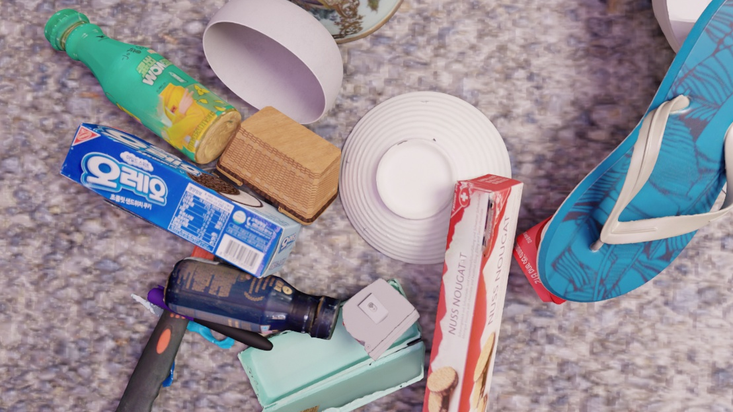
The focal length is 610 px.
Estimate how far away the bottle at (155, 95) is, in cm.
61.7
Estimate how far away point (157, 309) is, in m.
0.640
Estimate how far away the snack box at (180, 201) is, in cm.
58.6
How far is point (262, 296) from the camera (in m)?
0.552
